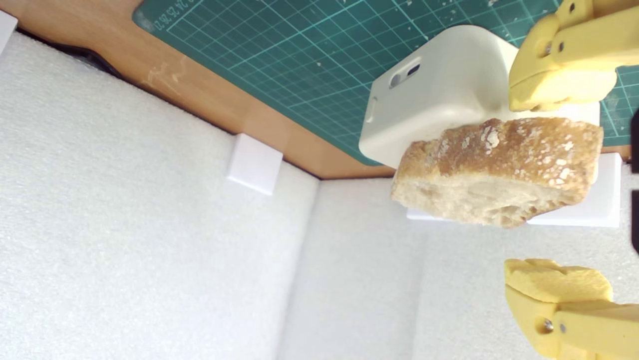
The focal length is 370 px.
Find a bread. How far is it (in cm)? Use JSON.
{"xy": [500, 171], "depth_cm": 19.1}
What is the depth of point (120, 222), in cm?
43.6
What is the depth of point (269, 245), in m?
0.570
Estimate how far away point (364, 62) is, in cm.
29.0
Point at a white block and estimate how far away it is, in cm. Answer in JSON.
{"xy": [256, 159], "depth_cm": 54.4}
